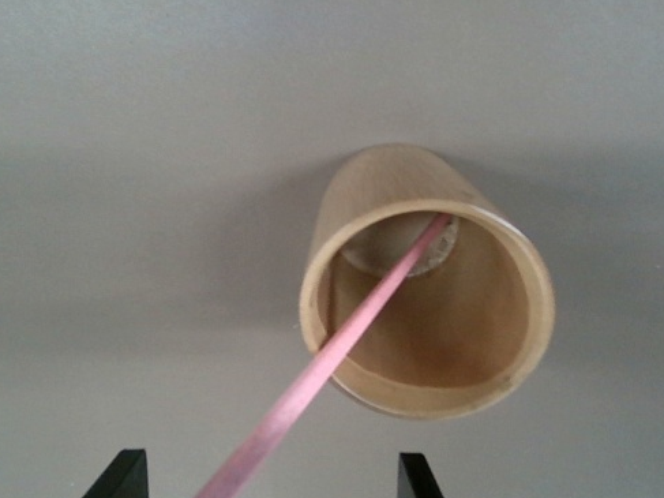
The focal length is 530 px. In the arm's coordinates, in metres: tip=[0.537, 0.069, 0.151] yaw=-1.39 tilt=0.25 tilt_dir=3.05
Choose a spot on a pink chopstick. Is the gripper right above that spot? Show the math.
Pink chopstick: pixel (282, 407)
Where the gripper would land: (307, 291)
Error right in the image: about 0.002 m
Error up in the image: about 0.024 m, ignoring height (the point only appears below the landing spot because of the viewpoint)
Image right, in the arm's axes = (cos(yaw), sin(yaw)) = (cos(-1.39), sin(-1.39)) = (0.180, -0.984)
Image up, in the arm's axes = (-sin(yaw), cos(yaw)) = (0.984, 0.180)
Move = error right * image right + error up * image up = 0.002 * (0.180, -0.984) + 0.024 * (0.984, 0.180) = (0.024, 0.002) m
Goal = tip + move = (0.537, 0.069) + (0.024, 0.002) = (0.561, 0.071) m
Length of the move = sqrt(0.024^2 + 0.002^2) = 0.024 m
Lined up (within 0.02 m)? 0.024 >= 0.02, so no
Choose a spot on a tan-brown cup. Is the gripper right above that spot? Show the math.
Tan-brown cup: pixel (431, 292)
Where the gripper would land: (307, 291)
Error right in the image: about 0.065 m
Error up in the image: about 0.015 m
Image right, in the arm's axes = (cos(yaw), sin(yaw)) = (cos(-1.39), sin(-1.39)) = (0.180, -0.984)
Image up, in the arm's axes = (-sin(yaw), cos(yaw)) = (0.984, 0.180)
Move = error right * image right + error up * image up = 0.065 * (0.180, -0.984) + 0.015 * (0.984, 0.180) = (0.026, -0.061) m
Goal = tip + move = (0.537, 0.069) + (0.026, -0.061) = (0.563, 0.008) m
Length of the move = sqrt(0.026^2 + (-0.061)^2) = 0.066 m
Lined up (within 0.02 m)? 0.066 >= 0.02, so no
